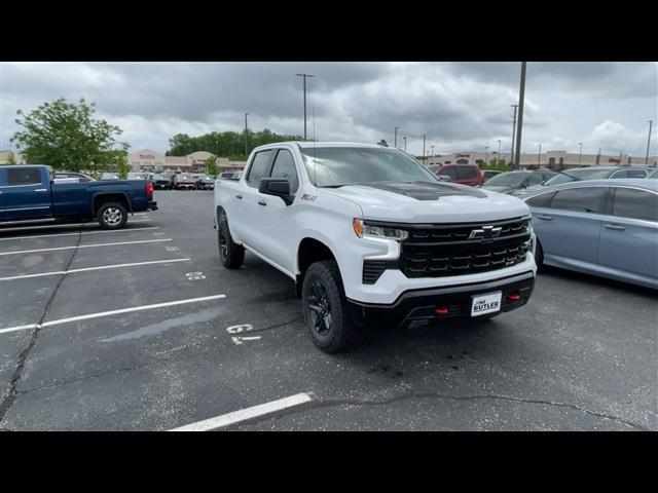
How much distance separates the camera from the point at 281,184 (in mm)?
3594

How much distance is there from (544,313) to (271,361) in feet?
10.2

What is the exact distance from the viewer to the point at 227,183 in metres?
6.18

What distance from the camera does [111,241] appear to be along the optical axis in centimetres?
927

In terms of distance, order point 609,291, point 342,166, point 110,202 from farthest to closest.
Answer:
point 110,202 → point 609,291 → point 342,166

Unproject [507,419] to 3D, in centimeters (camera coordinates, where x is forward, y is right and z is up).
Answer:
(258, 116, -113)

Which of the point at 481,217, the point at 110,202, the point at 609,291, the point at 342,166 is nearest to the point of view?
the point at 481,217

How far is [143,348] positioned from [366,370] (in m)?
2.05

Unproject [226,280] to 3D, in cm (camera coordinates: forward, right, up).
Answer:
(583, -150, -51)

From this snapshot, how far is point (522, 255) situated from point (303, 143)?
8.44 ft

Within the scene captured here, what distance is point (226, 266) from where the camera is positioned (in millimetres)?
6523

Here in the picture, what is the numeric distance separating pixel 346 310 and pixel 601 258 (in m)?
4.04

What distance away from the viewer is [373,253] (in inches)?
110

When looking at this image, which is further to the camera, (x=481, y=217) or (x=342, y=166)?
(x=342, y=166)

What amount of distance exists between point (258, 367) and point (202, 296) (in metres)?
2.18

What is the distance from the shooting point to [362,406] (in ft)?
8.92

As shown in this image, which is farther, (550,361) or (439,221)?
(550,361)

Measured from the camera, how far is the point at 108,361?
3.40 m

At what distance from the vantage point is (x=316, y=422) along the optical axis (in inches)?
100

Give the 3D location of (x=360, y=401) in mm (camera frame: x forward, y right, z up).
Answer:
(2777, 220, -1083)

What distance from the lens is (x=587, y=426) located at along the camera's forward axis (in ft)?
8.21

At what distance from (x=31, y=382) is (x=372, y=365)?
2.68 metres

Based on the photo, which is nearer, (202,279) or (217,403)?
(217,403)
